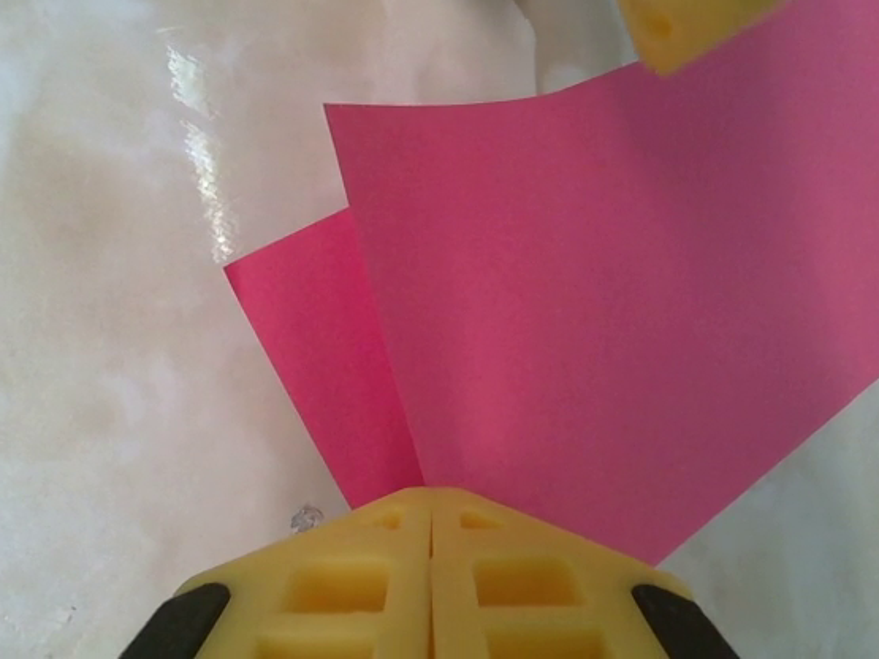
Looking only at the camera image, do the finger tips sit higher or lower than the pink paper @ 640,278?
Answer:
lower
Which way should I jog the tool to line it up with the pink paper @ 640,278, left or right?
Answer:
right
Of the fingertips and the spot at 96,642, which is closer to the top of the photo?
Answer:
the fingertips
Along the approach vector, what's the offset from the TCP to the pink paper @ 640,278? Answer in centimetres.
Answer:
6.4 centimetres
